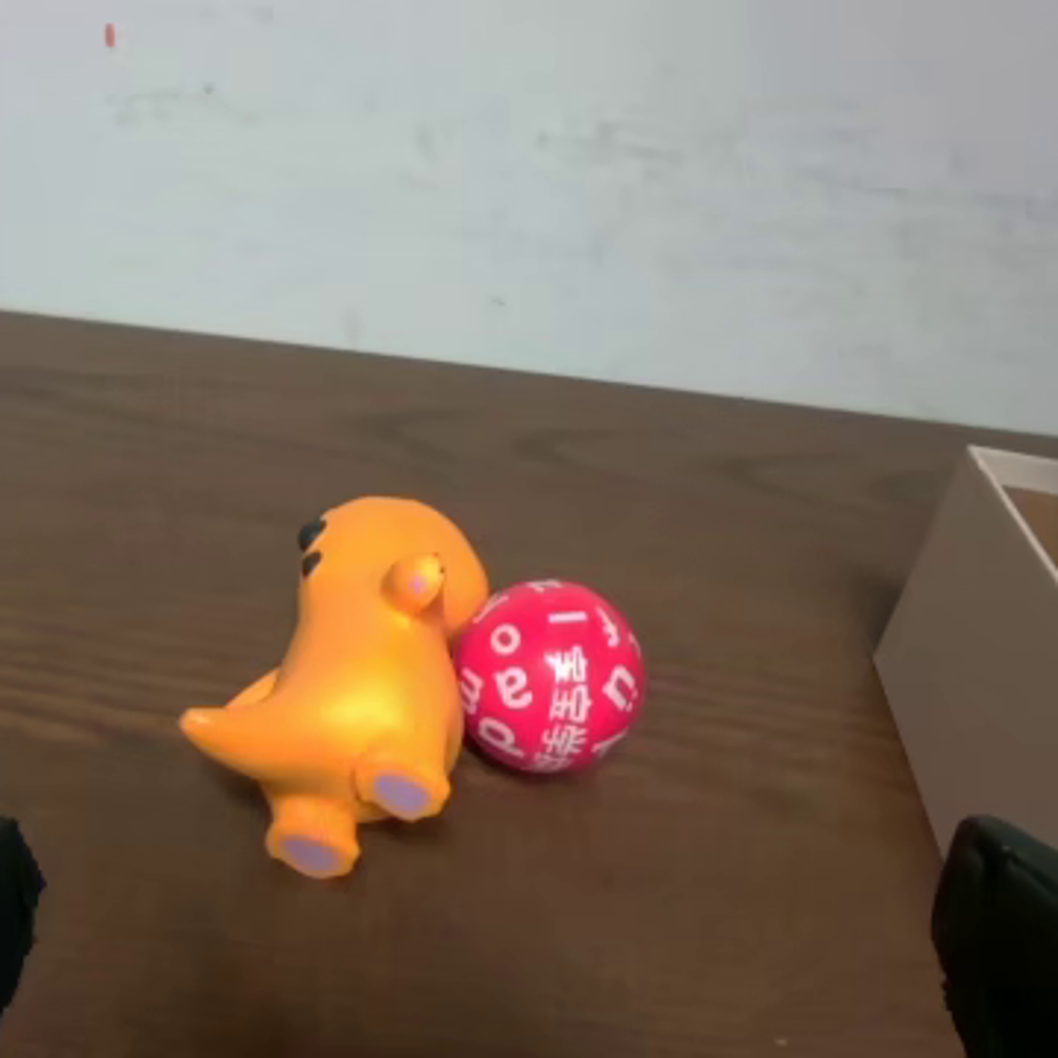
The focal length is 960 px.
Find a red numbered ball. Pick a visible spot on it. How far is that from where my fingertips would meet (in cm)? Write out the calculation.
Where the fingertips would meet: at (460, 870), depth ≈ 9.5 cm
Red numbered ball: at (551, 659), depth ≈ 29.2 cm
Ahead = object depth - fingertip depth = 29.2 - 9.5 = 19.7 cm
Right of the fingertips ≈ 2.5 cm
Down from the fingertips ≈ 0.5 cm
Total distance = √(ahead² + right² + down²) = √(19.7² + 2.5² + 0.5²) = 19.9 cm
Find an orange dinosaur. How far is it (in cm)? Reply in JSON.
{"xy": [339, 730], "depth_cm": 25.5}
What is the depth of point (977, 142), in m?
0.53
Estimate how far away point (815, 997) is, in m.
0.27
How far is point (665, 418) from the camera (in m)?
0.58
